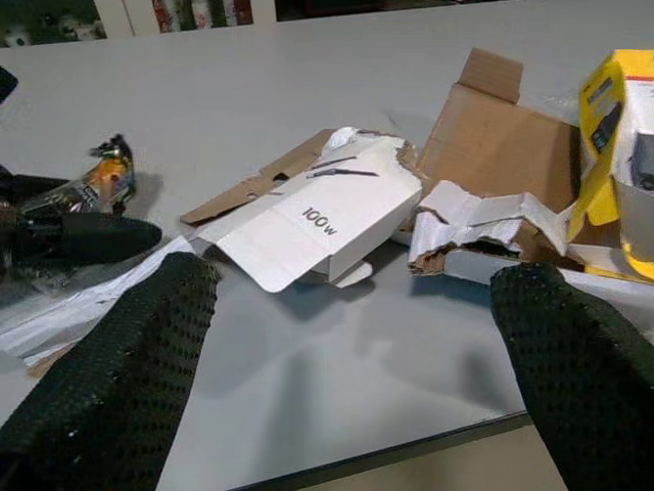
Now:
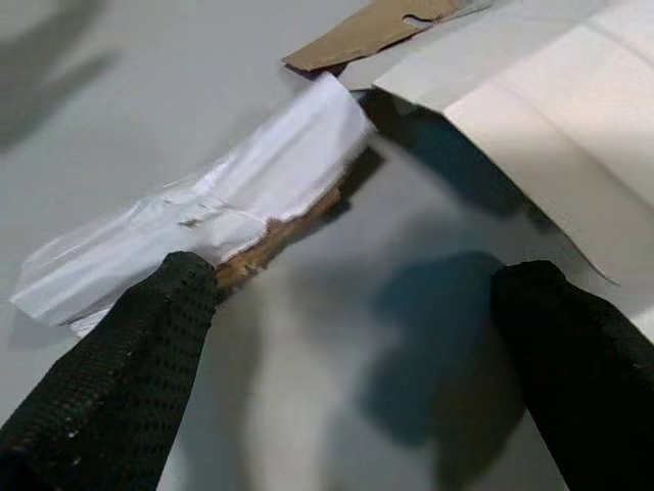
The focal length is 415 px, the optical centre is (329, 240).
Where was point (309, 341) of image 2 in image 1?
hidden
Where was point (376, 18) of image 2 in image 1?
[226, 189]
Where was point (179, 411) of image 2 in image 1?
on the gripper
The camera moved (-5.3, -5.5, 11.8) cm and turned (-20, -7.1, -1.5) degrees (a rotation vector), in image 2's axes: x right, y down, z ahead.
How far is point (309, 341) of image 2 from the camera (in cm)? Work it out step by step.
In image 1: hidden, so can't triangulate
Depth ≈ 9.7 cm
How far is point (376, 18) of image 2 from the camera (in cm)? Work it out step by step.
In image 1: (226, 189)
Lens distortion: small
With the camera's turn undone = (226, 189) rotated by (20, 7.1, 1.5) degrees = (275, 29)
Parallax in x = 275 - 376 = -101 px
Pixels from centre = 275 - 329 = -54 px
Depth = (focal length · move right - pixels from centre · move ahead) / parallax = (415 · (-5.3) - (-54) · 11.8) / (-101) = (-2199.5 - (-637.2)) / (-101) = -1562.3 / (-101) = 15.5 cm
